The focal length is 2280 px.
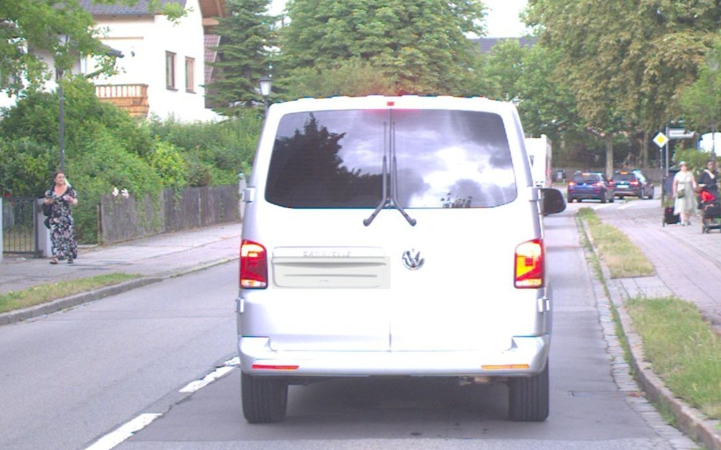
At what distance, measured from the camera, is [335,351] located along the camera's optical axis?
41.9 ft

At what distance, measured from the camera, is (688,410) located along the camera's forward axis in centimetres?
1420

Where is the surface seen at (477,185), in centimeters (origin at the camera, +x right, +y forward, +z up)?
(66, 1273, 22)

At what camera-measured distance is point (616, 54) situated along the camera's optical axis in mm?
64476

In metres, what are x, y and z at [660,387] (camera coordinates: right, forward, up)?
(2.14, 16.27, -1.16)

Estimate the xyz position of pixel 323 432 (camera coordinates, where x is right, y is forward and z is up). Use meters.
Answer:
(-0.21, 13.16, -1.19)

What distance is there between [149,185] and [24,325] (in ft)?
81.2

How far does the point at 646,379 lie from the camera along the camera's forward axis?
16943 millimetres

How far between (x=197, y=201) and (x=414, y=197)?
41.6m

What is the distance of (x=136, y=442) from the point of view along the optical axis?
42.9ft

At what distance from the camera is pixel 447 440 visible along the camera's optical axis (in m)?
12.8

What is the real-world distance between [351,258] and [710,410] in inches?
94.7

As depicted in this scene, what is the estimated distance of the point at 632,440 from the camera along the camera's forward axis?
42.3 feet

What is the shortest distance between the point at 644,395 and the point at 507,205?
3.67 meters

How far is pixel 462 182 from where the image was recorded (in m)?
12.7

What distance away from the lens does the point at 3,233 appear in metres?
36.2

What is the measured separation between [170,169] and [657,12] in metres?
16.6

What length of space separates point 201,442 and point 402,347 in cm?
128
